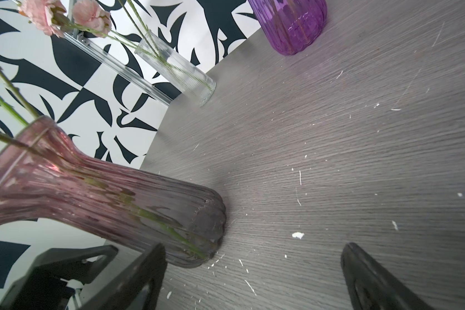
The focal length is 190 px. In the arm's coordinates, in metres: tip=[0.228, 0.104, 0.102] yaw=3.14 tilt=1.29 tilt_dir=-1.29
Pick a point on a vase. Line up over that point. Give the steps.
Vase: pixel (286, 1)
Going straight down, the gripper lands at: (336, 274)
Error right in the picture ≈ 0.053 m (as if seen from straight overhead; perspective puts the point's pixel left of the landing spot)
Error up in the picture ≈ 0.306 m
Picture right, in the arm's axes = (cos(yaw), sin(yaw)) = (cos(3.14), sin(3.14)) = (-1.000, 0.002)
Picture up, in the arm's axes = (-sin(yaw), cos(yaw)) = (-0.002, -1.000)
Move = error right · picture right + error up · picture up = 0.053 · (-1.000, 0.002) + 0.306 · (-0.002, -1.000) = (-0.054, -0.306) m
Goal = tip + move = (0.228, 0.104) + (-0.054, -0.306) = (0.174, -0.202) m
Distance to move = √((-0.054)² + (-0.306)²) = 0.311 m
Lined up already (within 0.02 m)? 0.311 ≥ 0.02, so no
